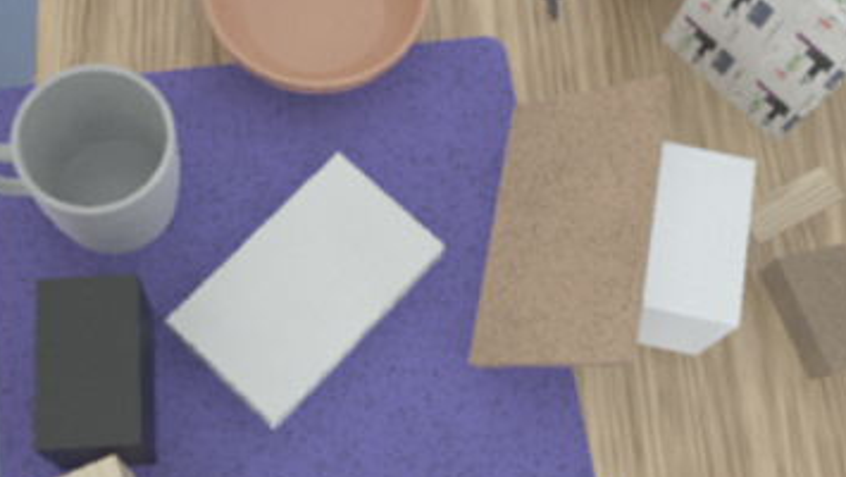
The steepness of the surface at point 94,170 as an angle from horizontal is 0 deg.
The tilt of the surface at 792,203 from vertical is 90 deg.
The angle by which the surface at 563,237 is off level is 46 deg.
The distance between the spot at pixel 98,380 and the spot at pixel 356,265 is 17.4 cm.
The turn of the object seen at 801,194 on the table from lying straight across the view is 31 deg.
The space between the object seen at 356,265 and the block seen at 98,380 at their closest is 0.9 cm.
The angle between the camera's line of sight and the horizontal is 70 deg.
